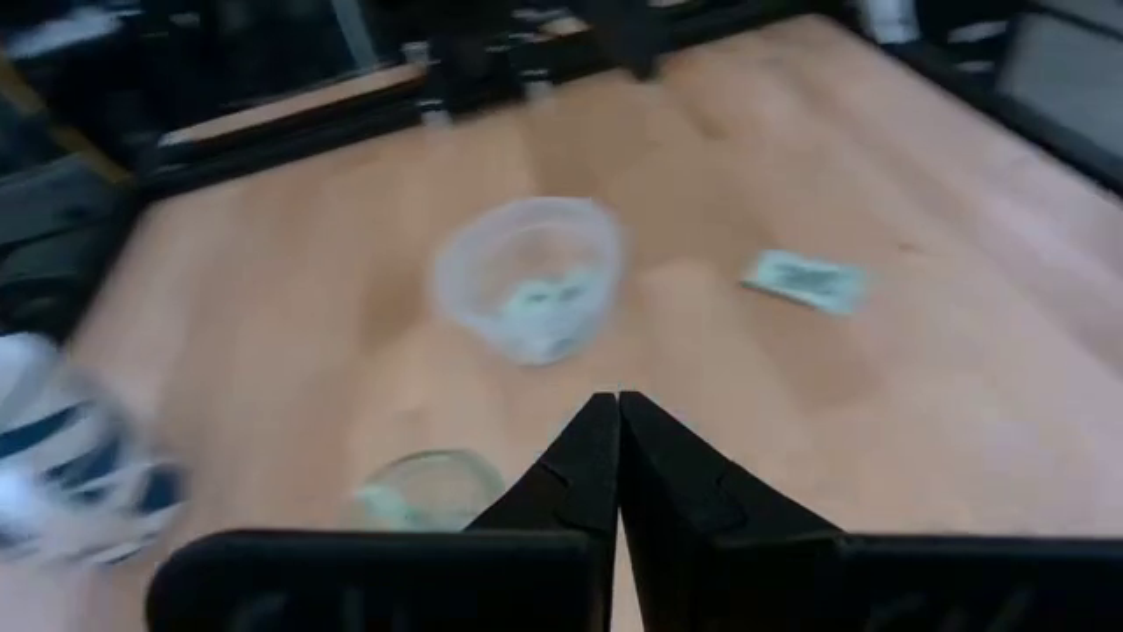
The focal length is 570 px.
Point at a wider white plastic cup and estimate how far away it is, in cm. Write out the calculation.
Pixel: (532, 264)
Opposite edges: (472, 225), (605, 316)
Apparent span = sqrt((605 - 472)^2 + (316 - 225)^2) = 161 px
Physical span ≈ 9.8 cm
Distance from the camera = focal length * physical span / apparent span = 570 * 9.8 / 161 = 34.7 cm
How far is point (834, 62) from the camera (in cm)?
49.4
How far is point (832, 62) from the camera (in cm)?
49.4
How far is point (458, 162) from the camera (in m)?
0.506
